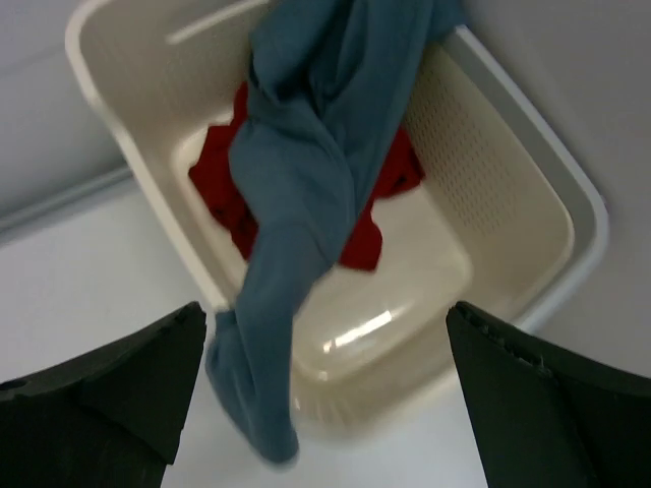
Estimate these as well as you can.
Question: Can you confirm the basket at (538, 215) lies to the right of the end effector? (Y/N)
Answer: Y.

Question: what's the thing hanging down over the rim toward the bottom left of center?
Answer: a blue-grey cloth

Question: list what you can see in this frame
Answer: A cream-coloured laundry basket or bin, a blue-grey cloth, a red cloth, and two dark gripper fingers.

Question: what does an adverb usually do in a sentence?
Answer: It modifies a verb, an adjective or another adverb.

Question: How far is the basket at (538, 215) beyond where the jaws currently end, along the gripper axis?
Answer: The basket at (538, 215) lies ahead of the gripper tips, along the gripper axis, by 0.156 m.

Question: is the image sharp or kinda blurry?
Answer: It's fairly soft and blurry overall.

